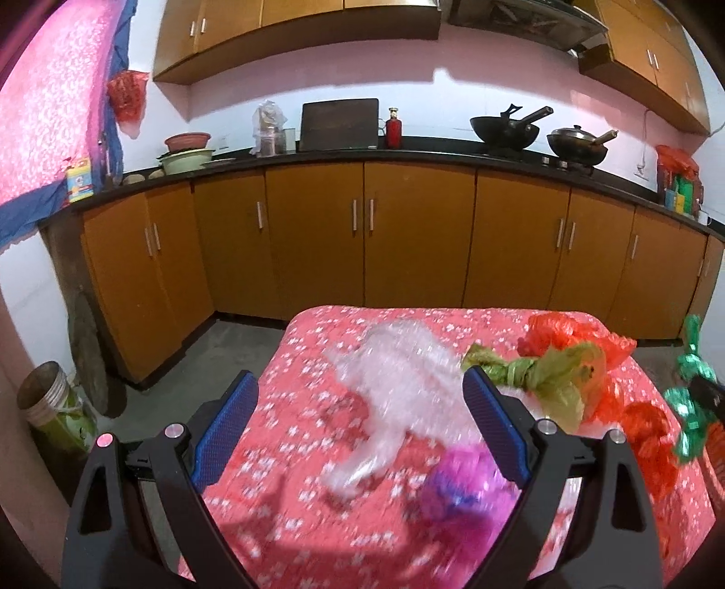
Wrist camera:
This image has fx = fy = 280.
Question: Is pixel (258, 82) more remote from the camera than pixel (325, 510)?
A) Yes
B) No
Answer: A

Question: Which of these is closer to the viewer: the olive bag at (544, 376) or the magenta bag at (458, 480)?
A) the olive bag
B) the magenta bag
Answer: B

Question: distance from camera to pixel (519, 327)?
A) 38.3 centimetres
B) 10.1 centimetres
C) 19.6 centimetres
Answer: A

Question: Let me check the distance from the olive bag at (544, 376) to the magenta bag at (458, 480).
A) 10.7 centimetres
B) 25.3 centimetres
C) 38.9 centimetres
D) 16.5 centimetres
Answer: A

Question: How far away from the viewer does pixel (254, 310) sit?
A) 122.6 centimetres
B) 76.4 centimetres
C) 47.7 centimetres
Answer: A

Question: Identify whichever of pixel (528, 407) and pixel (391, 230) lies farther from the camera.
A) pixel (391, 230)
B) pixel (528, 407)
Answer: A

